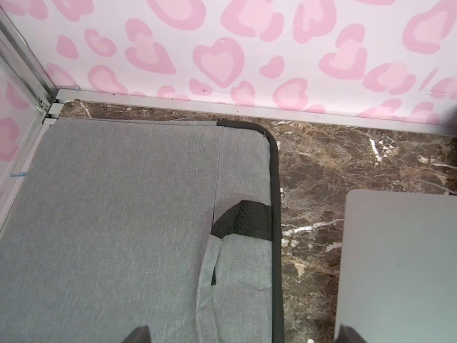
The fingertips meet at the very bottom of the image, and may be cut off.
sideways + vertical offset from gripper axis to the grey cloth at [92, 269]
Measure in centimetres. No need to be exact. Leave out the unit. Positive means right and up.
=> -16, -10
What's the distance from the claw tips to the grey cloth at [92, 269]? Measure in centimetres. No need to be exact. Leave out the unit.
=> 23
